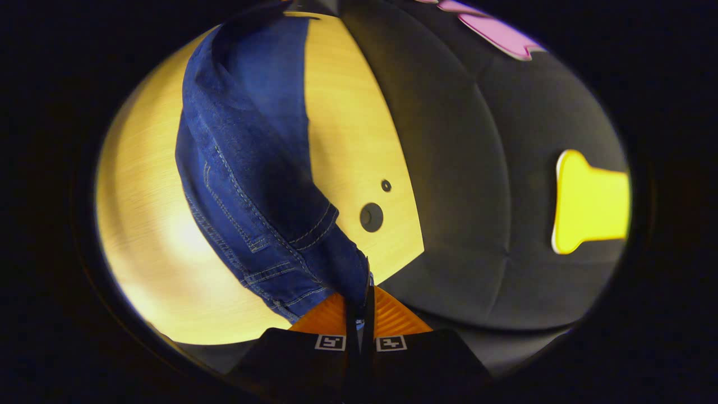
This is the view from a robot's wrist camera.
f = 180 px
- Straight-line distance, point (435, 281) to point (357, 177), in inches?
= 14.1
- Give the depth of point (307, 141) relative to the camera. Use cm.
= 25.1
